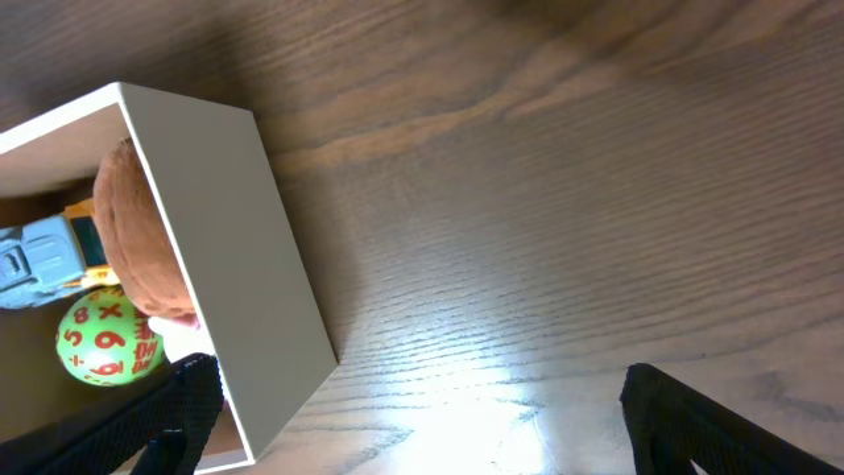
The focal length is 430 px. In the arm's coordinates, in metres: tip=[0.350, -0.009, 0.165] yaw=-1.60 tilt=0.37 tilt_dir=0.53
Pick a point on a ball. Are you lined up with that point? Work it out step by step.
Ball: at (110, 348)
Going straight down, the gripper lands at: (476, 258)
Error right in the image: about -0.224 m
Error up in the image: about -0.059 m
Image right, in the arm's axes = (cos(yaw), sin(yaw)) = (cos(-1.60), sin(-1.60)) = (-0.029, -1.000)
Image up, in the arm's axes = (-sin(yaw), cos(yaw)) = (1.000, -0.029)
Move = error right * image right + error up * image up = -0.224 * (-0.029, -1.000) + (-0.059) * (1.000, -0.029) = (-0.053, 0.226) m
New position = tip + move = (0.350, -0.009) + (-0.053, 0.226) = (0.297, 0.217) m
Length of the move = sqrt((-0.053)^2 + 0.226^2) = 0.232 m
Lined up (within 0.02 m)? 0.232 >= 0.02, so no
